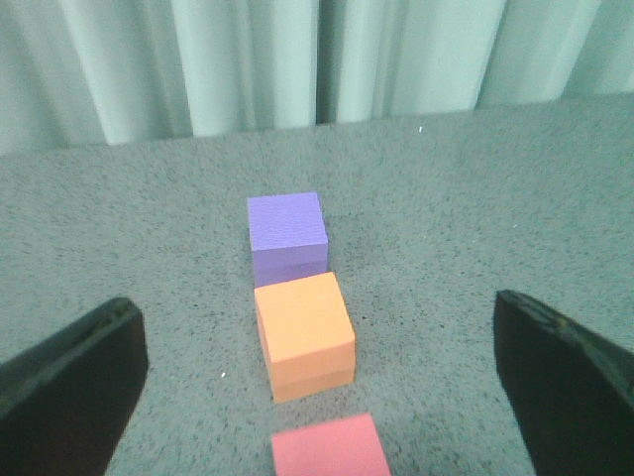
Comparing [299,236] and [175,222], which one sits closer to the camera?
[299,236]

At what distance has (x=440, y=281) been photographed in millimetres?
429

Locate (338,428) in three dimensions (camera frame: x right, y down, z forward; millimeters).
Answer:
(11, 119, 274)

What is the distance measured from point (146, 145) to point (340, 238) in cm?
25.6

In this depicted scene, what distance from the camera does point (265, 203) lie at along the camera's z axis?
15.95 inches

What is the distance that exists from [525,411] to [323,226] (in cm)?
30.4

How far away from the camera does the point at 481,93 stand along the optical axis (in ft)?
2.135

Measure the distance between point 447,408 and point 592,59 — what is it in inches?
20.67

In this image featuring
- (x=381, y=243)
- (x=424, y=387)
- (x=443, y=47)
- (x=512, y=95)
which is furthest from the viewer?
(x=512, y=95)

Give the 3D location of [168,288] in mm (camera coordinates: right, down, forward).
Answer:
(-127, 62, 416)

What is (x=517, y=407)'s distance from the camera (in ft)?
0.299

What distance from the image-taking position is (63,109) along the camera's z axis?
0.550 metres

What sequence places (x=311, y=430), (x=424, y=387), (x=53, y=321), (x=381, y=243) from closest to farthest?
(x=311, y=430)
(x=424, y=387)
(x=53, y=321)
(x=381, y=243)

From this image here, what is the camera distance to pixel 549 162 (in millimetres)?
551

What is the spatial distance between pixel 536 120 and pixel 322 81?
27.1 centimetres

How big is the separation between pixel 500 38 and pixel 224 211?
406 mm

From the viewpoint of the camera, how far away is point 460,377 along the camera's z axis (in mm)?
365

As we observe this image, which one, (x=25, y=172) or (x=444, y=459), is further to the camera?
(x=25, y=172)

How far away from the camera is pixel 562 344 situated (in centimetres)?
7.7

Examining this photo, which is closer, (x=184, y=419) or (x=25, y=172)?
(x=184, y=419)

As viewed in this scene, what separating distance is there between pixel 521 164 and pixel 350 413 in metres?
0.350

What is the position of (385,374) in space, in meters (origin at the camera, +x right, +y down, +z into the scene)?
(0.051, 0.118, 0.364)

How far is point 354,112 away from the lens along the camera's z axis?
1.954ft
